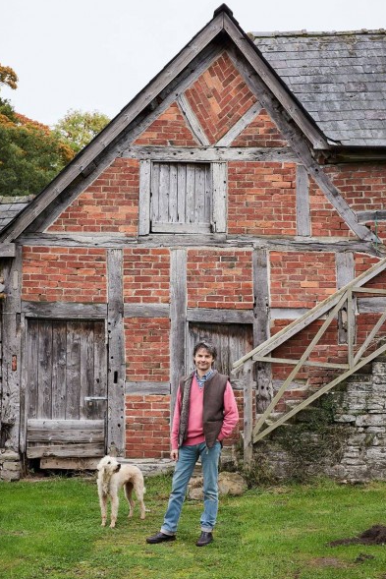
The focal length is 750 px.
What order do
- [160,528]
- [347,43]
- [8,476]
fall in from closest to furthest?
[160,528], [8,476], [347,43]

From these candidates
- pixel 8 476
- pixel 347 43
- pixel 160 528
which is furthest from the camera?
pixel 347 43

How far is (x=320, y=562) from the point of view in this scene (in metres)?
6.51

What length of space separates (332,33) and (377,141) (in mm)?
3480

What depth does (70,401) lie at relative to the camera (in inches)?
452

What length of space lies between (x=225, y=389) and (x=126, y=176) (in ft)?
17.3

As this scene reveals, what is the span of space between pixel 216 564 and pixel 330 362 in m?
5.28

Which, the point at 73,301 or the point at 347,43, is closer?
the point at 73,301

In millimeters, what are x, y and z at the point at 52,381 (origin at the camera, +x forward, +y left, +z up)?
(11505, 2157, -1418)

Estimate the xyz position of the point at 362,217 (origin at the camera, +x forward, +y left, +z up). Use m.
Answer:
(11.72, -2.63, 1.11)

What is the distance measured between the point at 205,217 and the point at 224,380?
191 inches

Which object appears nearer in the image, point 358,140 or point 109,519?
point 109,519

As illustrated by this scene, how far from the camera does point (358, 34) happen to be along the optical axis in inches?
553

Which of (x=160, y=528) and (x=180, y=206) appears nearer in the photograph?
(x=160, y=528)

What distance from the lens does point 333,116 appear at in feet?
39.7

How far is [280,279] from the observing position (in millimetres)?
11539

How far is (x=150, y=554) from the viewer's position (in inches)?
268

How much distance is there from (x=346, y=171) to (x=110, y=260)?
392cm

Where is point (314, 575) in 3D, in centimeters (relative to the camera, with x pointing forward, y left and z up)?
(613, -100, -234)

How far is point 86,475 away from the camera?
11380 millimetres

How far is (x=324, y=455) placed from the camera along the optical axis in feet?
33.4

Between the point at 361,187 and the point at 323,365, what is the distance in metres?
3.06

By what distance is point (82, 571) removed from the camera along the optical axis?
20.9ft
